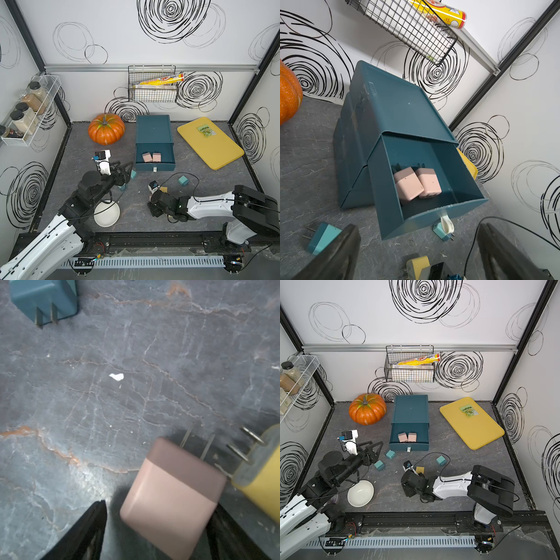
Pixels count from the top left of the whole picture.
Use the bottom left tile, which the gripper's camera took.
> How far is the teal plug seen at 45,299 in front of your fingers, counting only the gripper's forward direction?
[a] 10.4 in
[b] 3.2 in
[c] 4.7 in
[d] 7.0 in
b
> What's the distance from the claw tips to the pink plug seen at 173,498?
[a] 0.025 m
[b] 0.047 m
a
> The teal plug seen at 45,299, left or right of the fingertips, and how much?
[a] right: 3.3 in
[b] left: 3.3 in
b
